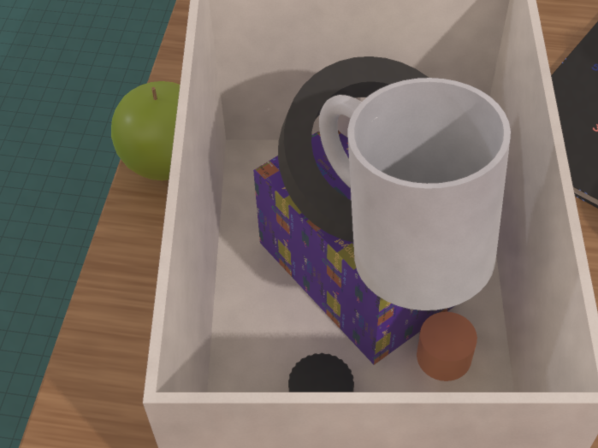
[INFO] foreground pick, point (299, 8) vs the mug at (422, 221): The mug at (422, 221)
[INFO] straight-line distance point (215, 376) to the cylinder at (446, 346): 14.5 cm
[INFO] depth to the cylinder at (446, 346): 57.8 cm
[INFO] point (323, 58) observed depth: 64.6 cm
